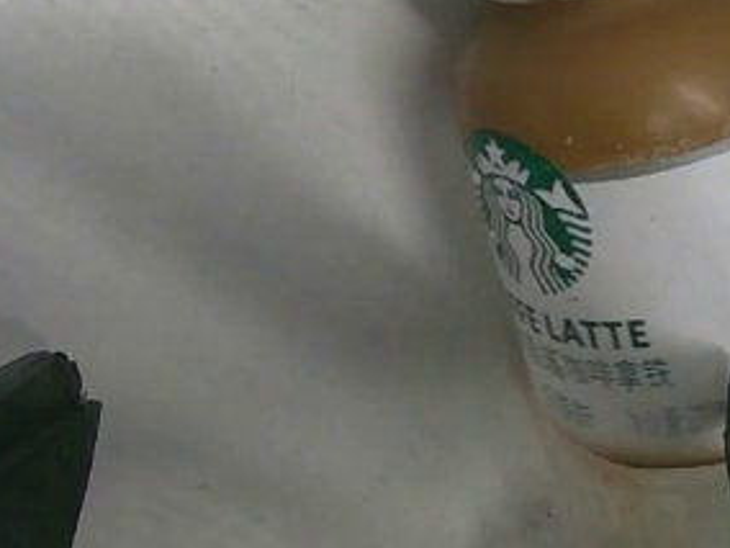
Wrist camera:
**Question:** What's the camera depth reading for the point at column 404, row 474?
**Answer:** It's roughly 20 cm from the lens.

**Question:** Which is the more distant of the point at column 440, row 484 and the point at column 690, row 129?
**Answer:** The point at column 440, row 484 is farther.

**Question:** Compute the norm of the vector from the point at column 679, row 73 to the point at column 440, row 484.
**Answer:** Estimated: 9 cm.

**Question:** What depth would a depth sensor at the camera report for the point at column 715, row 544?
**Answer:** Roughly 24 cm.

